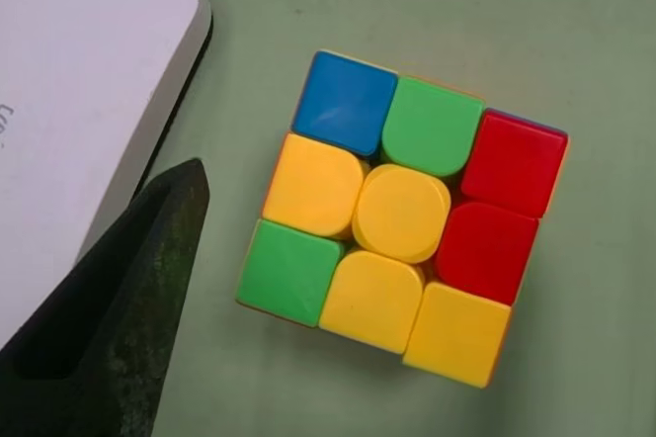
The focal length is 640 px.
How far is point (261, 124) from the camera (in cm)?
18.6
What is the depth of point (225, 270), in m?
0.186
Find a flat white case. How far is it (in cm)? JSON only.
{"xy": [5, 139], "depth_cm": 15.6}
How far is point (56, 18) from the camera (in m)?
0.159
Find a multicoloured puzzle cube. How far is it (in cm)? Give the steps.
Pixel: (402, 216)
Opposite edges: (360, 341), (444, 87)
Size in the image = √((444 − 360)² + (341 − 87)²) = 268 px
True size ≈ 5.4 cm
Distance = focal length × true size / size in the image = 640 × 5.4 / 268 = 12.9 cm
